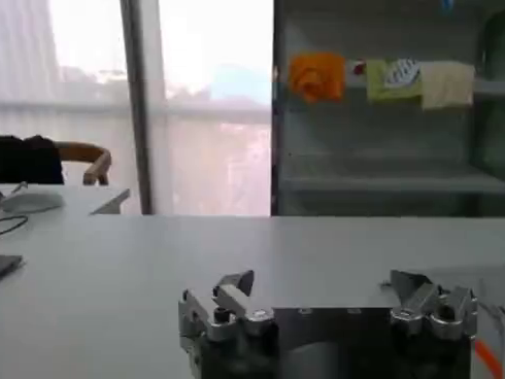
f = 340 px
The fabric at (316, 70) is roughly nineteen centimetres across.
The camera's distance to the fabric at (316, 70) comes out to one hundred eleven centimetres.
